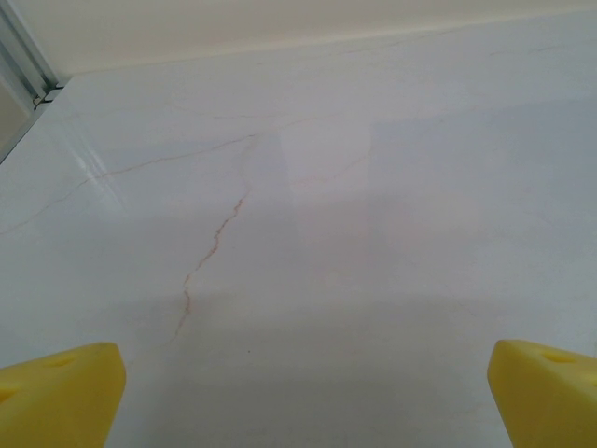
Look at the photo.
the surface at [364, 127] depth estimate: 0.28 m
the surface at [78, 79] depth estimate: 0.39 m
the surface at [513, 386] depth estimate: 0.08 m
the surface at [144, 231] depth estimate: 0.23 m
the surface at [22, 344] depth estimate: 0.19 m
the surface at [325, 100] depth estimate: 0.31 m
